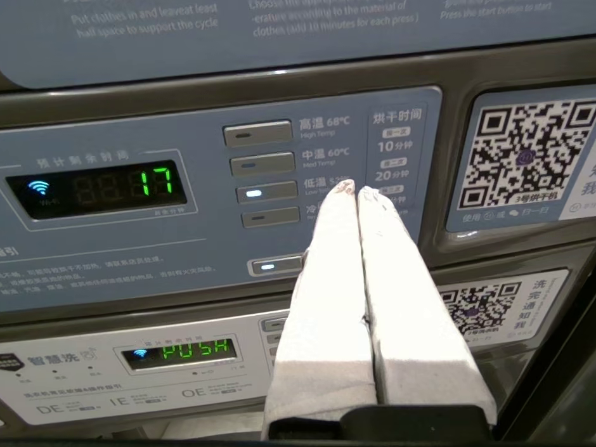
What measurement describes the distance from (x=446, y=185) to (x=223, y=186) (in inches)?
5.18

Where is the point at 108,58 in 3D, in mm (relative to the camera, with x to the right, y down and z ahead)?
(-80, -70, 180)

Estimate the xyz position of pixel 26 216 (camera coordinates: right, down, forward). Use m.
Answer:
(-0.146, -0.004, 0.228)

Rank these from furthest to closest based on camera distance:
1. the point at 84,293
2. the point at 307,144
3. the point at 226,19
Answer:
1. the point at 84,293
2. the point at 307,144
3. the point at 226,19

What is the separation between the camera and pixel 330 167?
0.741 ft

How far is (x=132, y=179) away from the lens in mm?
221

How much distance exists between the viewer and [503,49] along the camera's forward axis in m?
0.193

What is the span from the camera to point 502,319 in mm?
355

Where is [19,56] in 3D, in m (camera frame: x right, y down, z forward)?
(-0.115, -0.069, 0.176)

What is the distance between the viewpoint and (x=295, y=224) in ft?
0.826

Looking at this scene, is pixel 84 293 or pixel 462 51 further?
pixel 84 293

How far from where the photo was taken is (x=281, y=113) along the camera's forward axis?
0.662 feet

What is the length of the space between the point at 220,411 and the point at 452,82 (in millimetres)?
357

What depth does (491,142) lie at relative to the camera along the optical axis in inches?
9.04

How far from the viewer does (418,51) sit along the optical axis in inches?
7.46

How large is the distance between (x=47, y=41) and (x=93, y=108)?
0.101ft

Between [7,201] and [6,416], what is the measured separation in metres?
0.253

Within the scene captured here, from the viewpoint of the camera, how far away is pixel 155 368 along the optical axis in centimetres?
33.8

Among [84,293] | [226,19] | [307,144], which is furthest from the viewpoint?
[84,293]

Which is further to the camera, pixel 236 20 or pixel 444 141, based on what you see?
pixel 444 141

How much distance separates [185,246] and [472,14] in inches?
7.68

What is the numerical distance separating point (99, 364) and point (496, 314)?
0.329 meters

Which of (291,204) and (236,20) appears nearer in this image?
(236,20)
